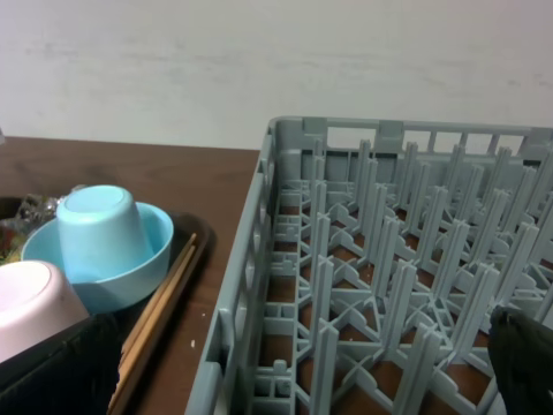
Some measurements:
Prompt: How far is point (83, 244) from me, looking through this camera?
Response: Looking through the camera, point (83, 244) is about 285 mm away.

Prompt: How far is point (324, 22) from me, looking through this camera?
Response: Looking through the camera, point (324, 22) is about 490 mm away.

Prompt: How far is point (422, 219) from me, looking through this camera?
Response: Looking through the camera, point (422, 219) is about 422 mm away.

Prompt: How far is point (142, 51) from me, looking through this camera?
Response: Looking through the camera, point (142, 51) is about 544 mm away.

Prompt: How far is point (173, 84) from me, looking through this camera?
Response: Looking through the camera, point (173, 84) is about 563 mm away.

